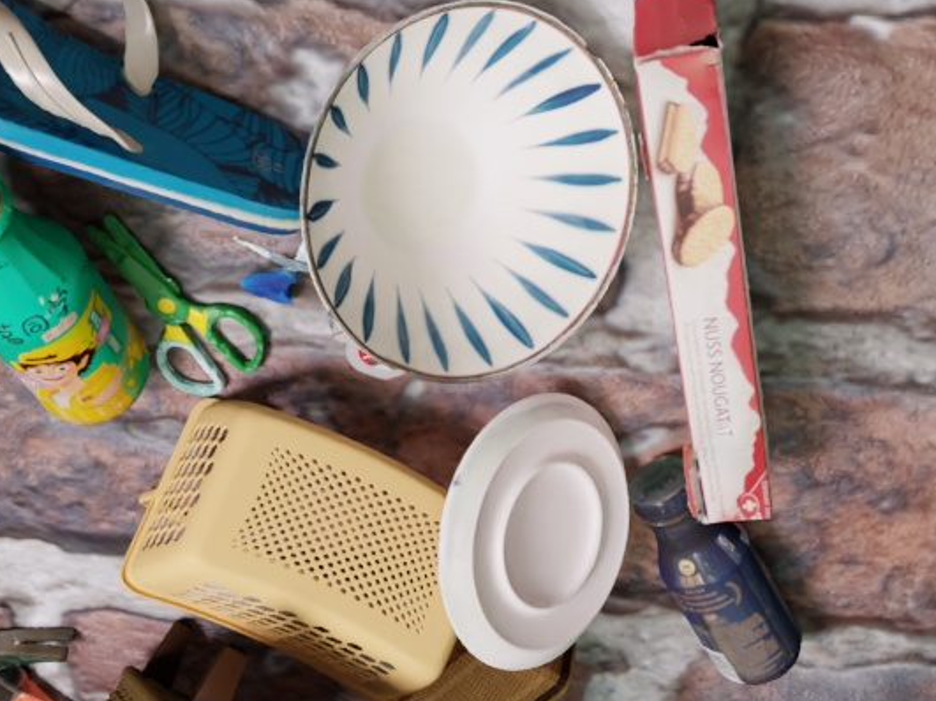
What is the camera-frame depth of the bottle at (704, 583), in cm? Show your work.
Edges: (648, 462), (776, 678)
Real span across the line of sight ≈ 14.8 cm
Span in pixels = √((776 - 648)² + (678 - 462)²) = 251 px
Focal length ≈ 1620 px
Distance = focal length × real span / span in pixels = 1620 × 14.8 / 251 = 95.5 cm
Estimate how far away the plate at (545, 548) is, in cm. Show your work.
Edges: (533, 395), (533, 668)
Real span across the line of sight ≈ 15.1 cm
Span in pixels = 668 - 395 = 273 px
Distance = focal length × real span / span in pixels = 1620 × 15.1 / 273 = 89.6 cm
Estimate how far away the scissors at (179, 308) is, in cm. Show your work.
Edges: (89, 232), (266, 358)
Real span across the line of sight ≈ 12.1 cm
Span in pixels = √((266 - 89)² + (358 - 232)²) = 217 px
Distance = focal length × real span / span in pixels = 1620 × 12.1 / 217 = 90.3 cm
